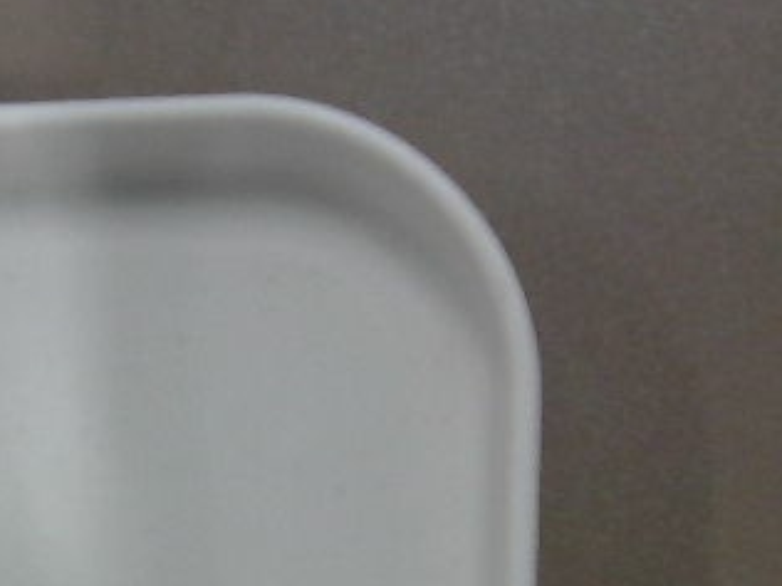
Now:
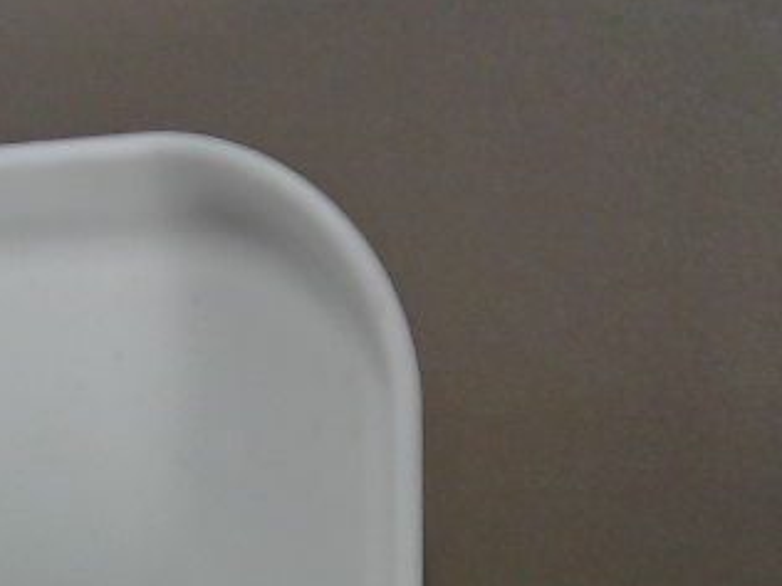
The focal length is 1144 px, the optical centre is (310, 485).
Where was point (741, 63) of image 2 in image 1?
out of view
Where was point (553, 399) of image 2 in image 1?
out of view
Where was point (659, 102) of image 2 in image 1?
out of view
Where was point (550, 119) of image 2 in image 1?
out of view
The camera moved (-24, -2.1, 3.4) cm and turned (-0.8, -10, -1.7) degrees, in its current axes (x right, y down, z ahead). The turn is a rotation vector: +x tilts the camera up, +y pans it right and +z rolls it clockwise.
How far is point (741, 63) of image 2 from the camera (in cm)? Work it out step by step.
Match in image 1: out of view, so can't triangulate
Estimated depth ≈ 17.9 cm
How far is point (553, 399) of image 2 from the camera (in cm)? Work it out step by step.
Match in image 1: out of view, so can't triangulate
Estimated depth ≈ 19.5 cm
